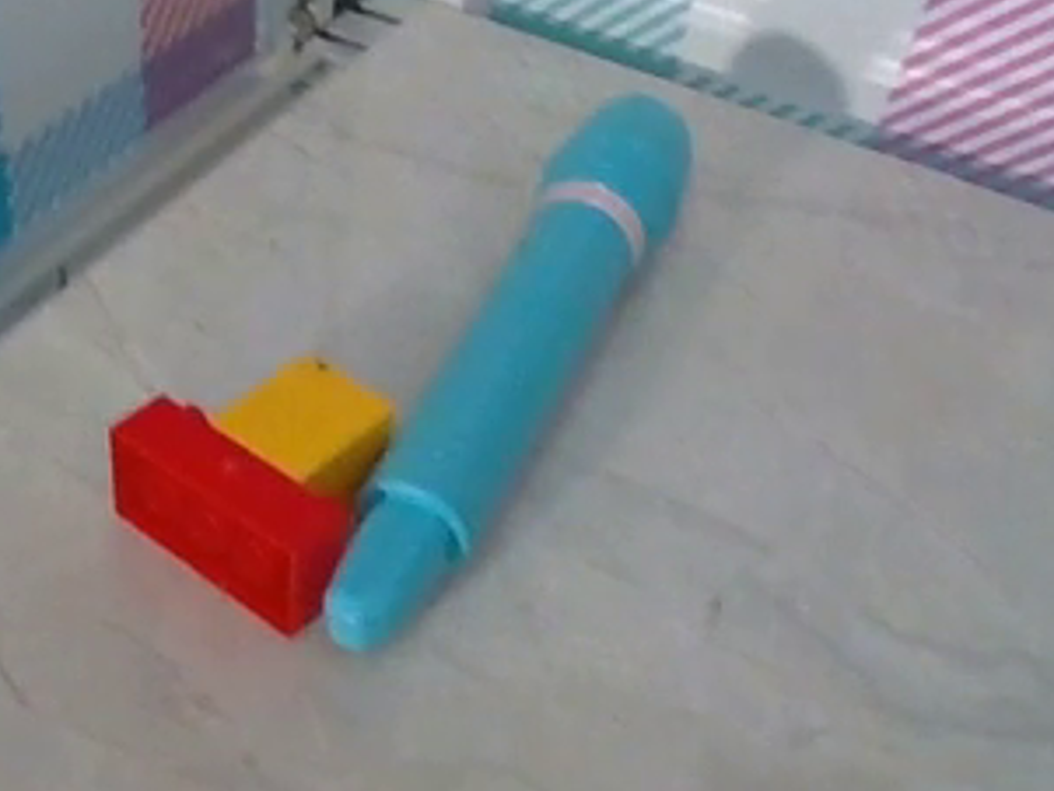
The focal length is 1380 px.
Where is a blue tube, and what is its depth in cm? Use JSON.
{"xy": [614, 187], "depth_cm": 42.3}
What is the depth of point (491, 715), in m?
0.333
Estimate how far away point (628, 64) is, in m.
0.589
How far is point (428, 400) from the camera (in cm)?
36.5
